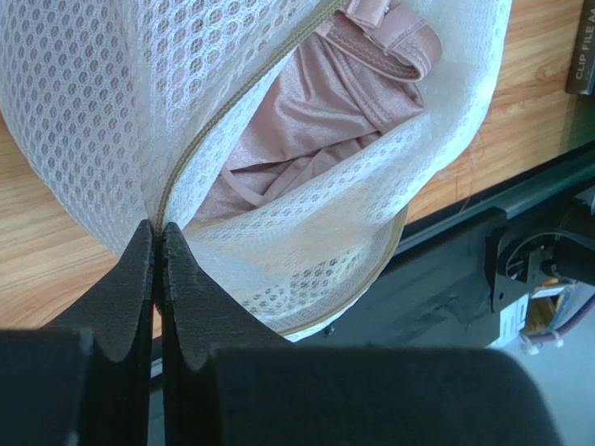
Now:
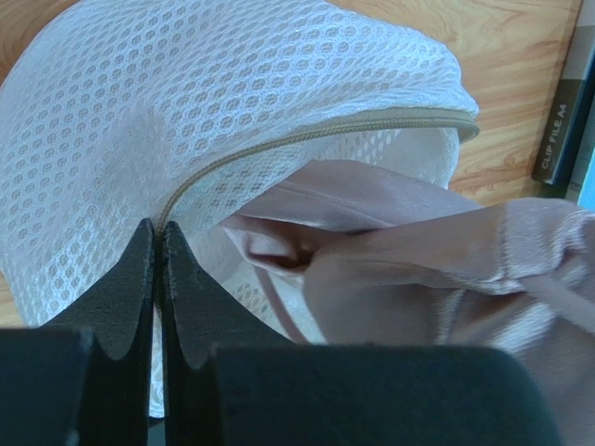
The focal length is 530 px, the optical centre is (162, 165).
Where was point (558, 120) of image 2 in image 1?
[589, 26]
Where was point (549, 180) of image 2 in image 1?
[585, 91]
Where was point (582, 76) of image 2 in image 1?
out of view
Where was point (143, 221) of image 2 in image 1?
moved
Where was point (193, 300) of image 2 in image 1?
on the gripper
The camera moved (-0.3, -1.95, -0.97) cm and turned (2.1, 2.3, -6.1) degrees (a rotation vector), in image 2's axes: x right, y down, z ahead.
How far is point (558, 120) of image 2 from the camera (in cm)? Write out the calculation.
In image 1: (589, 26)
Lens distortion: too large to triangulate
Depth ~ 42.2 cm
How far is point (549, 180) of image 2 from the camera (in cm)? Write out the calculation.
In image 1: (585, 91)
Lens distortion: too large to triangulate
Depth ~ 42.7 cm
